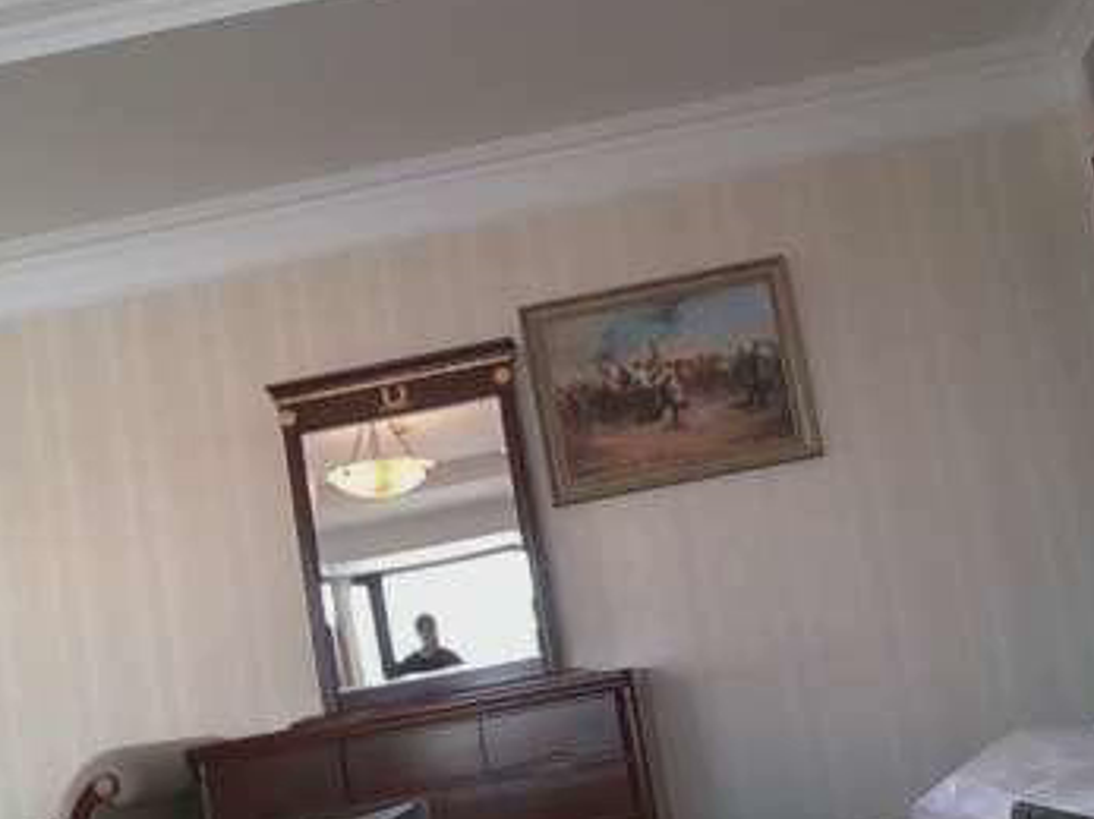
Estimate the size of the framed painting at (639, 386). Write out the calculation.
True size ≈ 77.9 cm
Opposite edges: (538, 406), (801, 355)
Size in pixels = √((801 - 538)² + (406 - 355)²) = 268 px
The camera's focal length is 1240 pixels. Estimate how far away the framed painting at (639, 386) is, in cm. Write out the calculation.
Distance = focal length · true size / size in pixels = 1240 · 77.9 / 268 = 360.4 cm
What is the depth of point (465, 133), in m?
3.55
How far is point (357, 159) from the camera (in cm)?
358.5
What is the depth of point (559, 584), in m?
3.58
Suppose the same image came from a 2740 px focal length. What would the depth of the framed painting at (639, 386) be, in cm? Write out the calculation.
Distance = focal length · true size / size in pixels = 2740 · 77.9 / 268 = 796.4 cm
